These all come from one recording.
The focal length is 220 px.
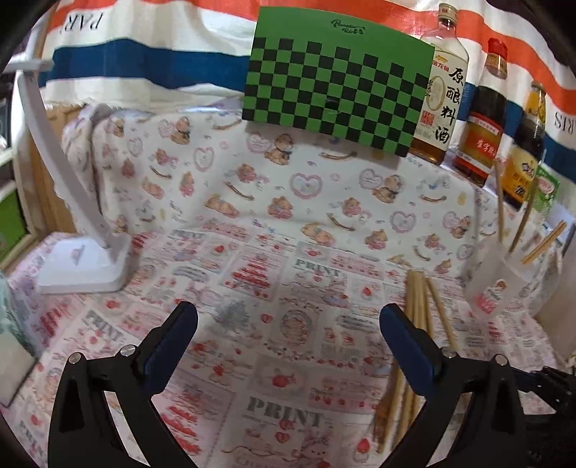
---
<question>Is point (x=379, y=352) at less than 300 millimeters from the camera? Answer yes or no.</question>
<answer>yes</answer>
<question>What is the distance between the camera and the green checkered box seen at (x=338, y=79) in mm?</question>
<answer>159 millimeters</answer>
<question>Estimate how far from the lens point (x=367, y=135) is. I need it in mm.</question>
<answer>187 millimeters</answer>
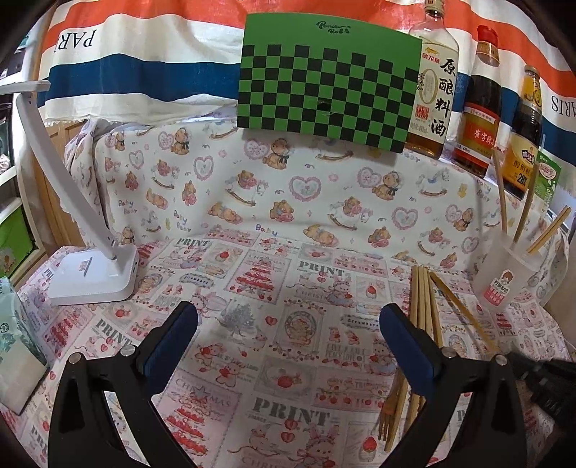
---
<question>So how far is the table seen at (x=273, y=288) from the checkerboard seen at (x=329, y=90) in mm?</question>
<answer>202 millimeters</answer>
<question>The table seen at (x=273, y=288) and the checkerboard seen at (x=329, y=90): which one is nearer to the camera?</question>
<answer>the checkerboard</answer>
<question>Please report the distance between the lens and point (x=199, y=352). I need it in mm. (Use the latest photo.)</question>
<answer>150 millimeters</answer>
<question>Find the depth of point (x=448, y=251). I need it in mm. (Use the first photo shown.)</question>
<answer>262 millimeters</answer>
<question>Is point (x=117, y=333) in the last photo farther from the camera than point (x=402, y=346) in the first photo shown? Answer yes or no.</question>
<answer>yes</answer>
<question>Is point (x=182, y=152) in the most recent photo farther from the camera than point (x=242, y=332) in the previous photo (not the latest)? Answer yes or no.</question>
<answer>yes</answer>
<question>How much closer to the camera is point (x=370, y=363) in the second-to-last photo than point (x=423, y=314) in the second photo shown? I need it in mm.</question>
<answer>38 millimeters</answer>
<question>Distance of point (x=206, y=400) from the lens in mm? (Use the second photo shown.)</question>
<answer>118 millimeters</answer>
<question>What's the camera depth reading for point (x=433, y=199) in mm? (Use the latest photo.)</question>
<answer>230 millimeters</answer>
